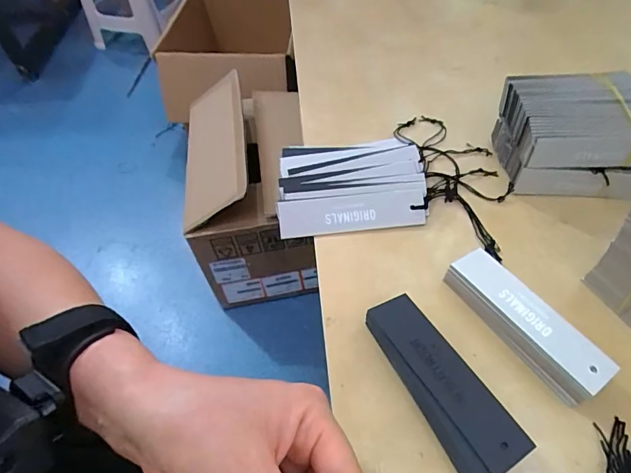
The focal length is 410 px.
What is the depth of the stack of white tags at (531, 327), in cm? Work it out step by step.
Opposite edges: (464, 255), (599, 392)
Physical span ~ 13.9 cm
Apparent span = sqrt((599 - 464)**2 + (392 - 255)**2) = 192 px
Distance = focal length * physical span / apparent span = 410 * 13.9 / 192 = 29.7 cm
